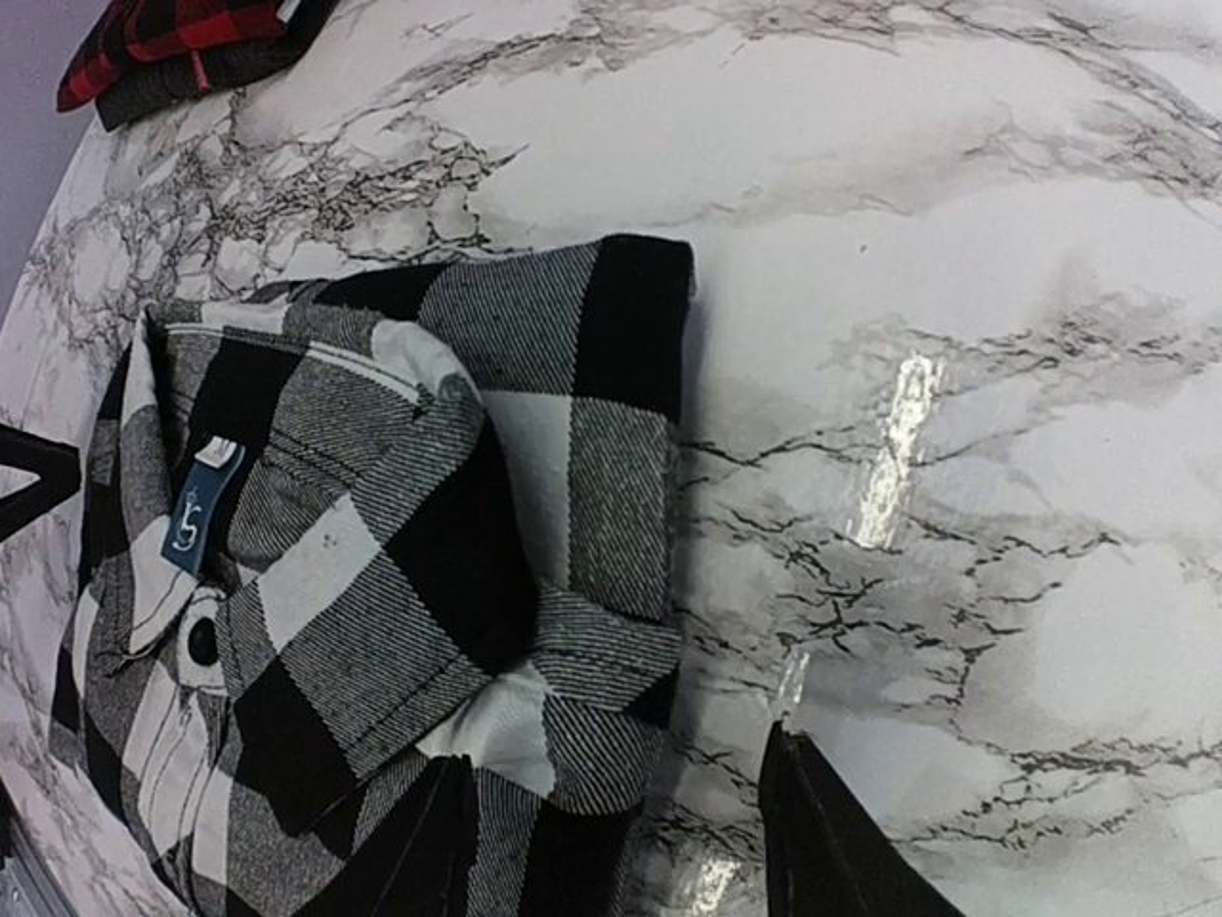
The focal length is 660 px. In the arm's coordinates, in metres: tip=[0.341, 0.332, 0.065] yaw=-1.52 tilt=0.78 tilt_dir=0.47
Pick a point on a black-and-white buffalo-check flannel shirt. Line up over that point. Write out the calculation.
Black-and-white buffalo-check flannel shirt: pixel (396, 707)
Where the gripper would land: (618, 776)
Gap right in the image ≈ -0.042 m
Gap up in the image ≈ 0.010 m
Image right, in the arm's axes = (cos(yaw), sin(yaw)) = (cos(-1.52), sin(-1.52)) = (0.051, -0.999)
Image up, in the arm's axes = (-sin(yaw), cos(yaw)) = (0.999, 0.051)
Move = gap right * image right + gap up * image up = -0.042 * (0.051, -0.999) + 0.010 * (0.999, 0.051) = (0.008, 0.042) m
New position = tip + move = (0.341, 0.332) + (0.008, 0.042) = (0.349, 0.374) m
Length of the move = sqrt(0.008^2 + 0.042^2) = 0.043 m
Lined up to begin with (within 0.02 m)? 0.043 >= 0.02, so no
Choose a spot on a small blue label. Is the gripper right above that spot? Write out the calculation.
Small blue label: pixel (218, 459)
Where the gripper would land: (618, 776)
Gap right in the image ≈ -0.106 m
Gap up in the image ≈ 0.064 m
Image right, in the arm's axes = (cos(yaw), sin(yaw)) = (cos(-1.52), sin(-1.52)) = (0.051, -0.999)
Image up, in the arm's axes = (-sin(yaw), cos(yaw)) = (0.999, 0.051)
Move = gap right * image right + gap up * image up = -0.106 * (0.051, -0.999) + 0.064 * (0.999, 0.051) = (0.059, 0.109) m
New position = tip + move = (0.341, 0.332) + (0.059, 0.109) = (0.400, 0.441) m
Length of the move = sqrt(0.059^2 + 0.109^2) = 0.124 m
Lined up (within 0.02 m)? 0.124 >= 0.02, so no
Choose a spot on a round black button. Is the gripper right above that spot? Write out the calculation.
Round black button: pixel (201, 640)
Where the gripper would land: (618, 776)
Gap right in the image ≈ -0.111 m
Gap up in the image ≈ 0.018 m
Image right, in the arm's axes = (cos(yaw), sin(yaw)) = (cos(-1.52), sin(-1.52)) = (0.051, -0.999)
Image up, in the arm's axes = (-sin(yaw), cos(yaw)) = (0.999, 0.051)
Move = gap right * image right + gap up * image up = -0.111 * (0.051, -0.999) + 0.018 * (0.999, 0.051) = (0.012, 0.112) m
New position = tip + move = (0.341, 0.332) + (0.012, 0.112) = (0.353, 0.444) m
Length of the move = sqrt(0.012^2 + 0.112^2) = 0.113 m
Lined up (within 0.02 m)? 0.113 >= 0.02, so no
